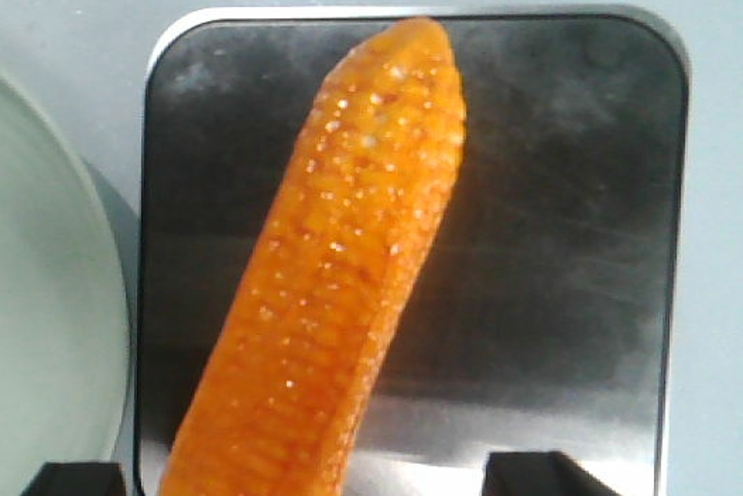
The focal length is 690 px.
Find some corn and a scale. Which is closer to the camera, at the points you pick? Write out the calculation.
Corn: at (257, 462), depth ≈ 14.6 cm
Scale: at (531, 345), depth ≈ 17.6 cm
Compare the depths: 14.6 < 17.6
Answer: corn
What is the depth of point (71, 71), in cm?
22.8
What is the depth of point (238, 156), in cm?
18.5
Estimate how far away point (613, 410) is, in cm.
17.4
